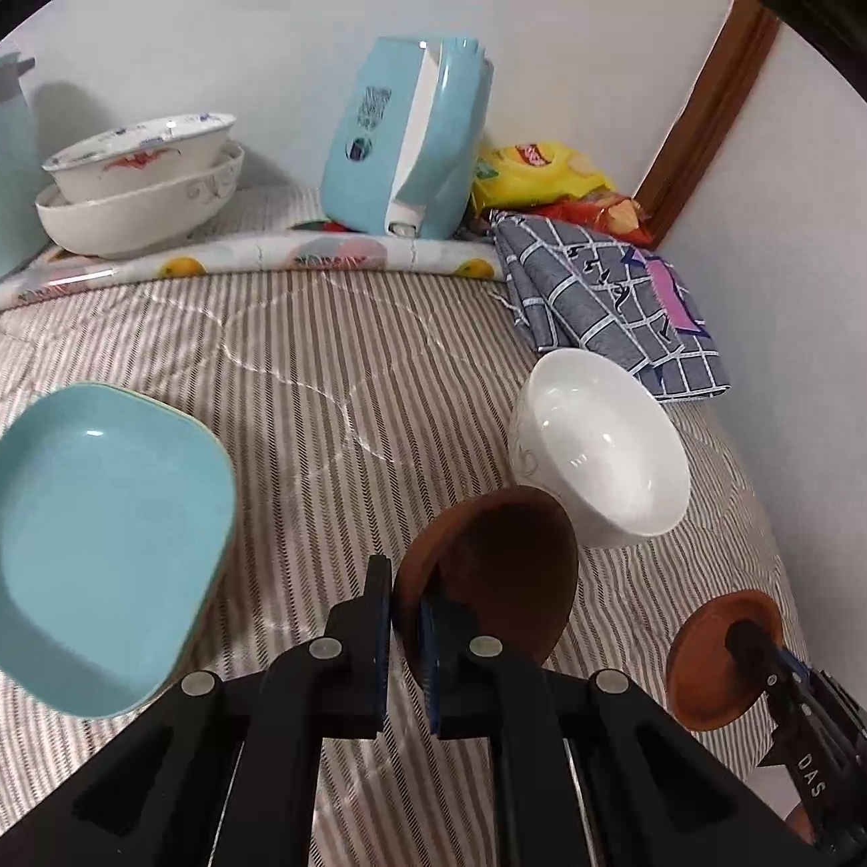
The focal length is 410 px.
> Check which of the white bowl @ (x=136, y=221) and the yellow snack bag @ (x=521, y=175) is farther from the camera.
yellow snack bag
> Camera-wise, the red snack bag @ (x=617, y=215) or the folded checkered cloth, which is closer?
folded checkered cloth
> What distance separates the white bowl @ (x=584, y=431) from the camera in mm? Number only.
247
